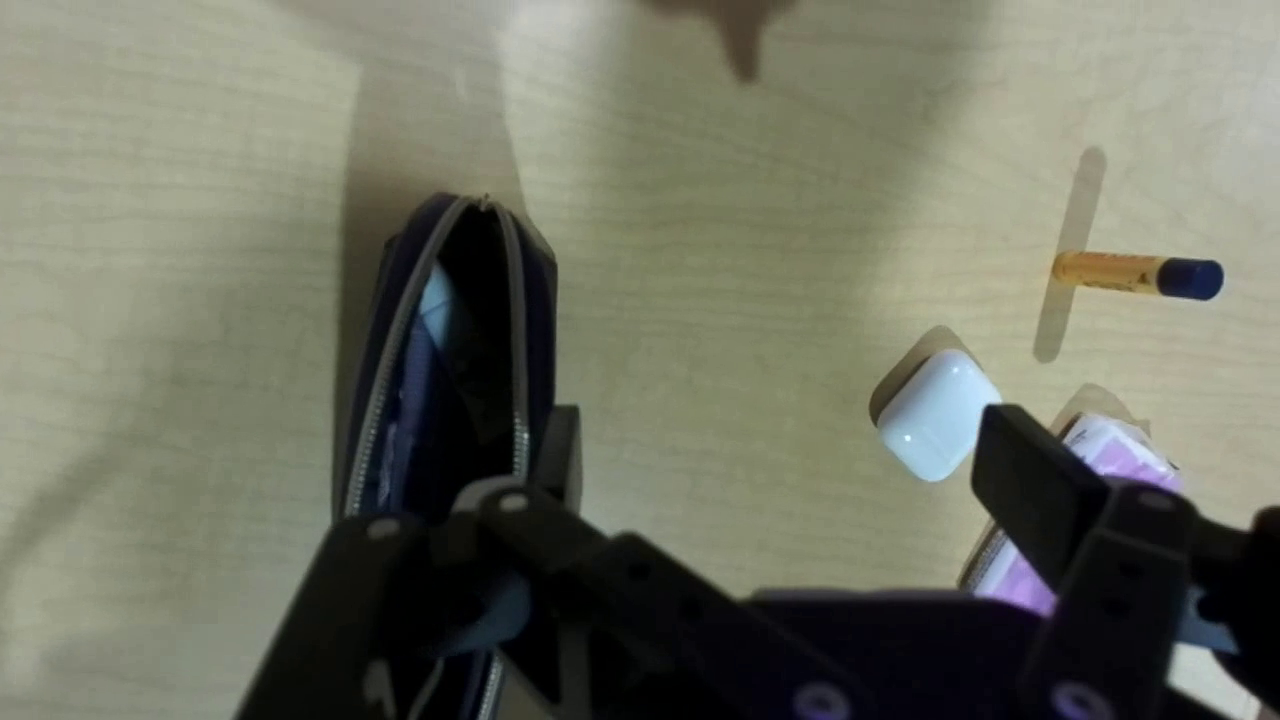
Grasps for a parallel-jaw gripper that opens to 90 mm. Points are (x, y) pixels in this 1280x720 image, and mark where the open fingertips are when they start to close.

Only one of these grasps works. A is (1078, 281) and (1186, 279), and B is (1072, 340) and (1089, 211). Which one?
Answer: A

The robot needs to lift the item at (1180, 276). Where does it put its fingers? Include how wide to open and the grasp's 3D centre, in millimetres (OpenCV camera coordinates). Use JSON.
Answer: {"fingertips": [[1127, 337], [1142, 211]], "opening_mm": 52, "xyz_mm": [203, -36, 304]}

